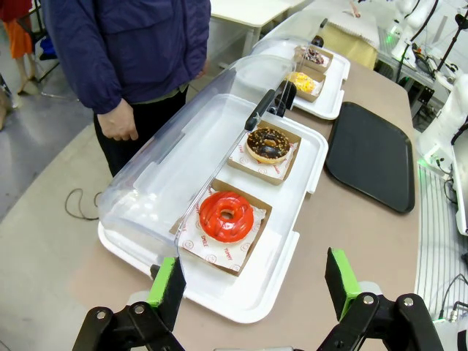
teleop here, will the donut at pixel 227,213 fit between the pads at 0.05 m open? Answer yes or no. No
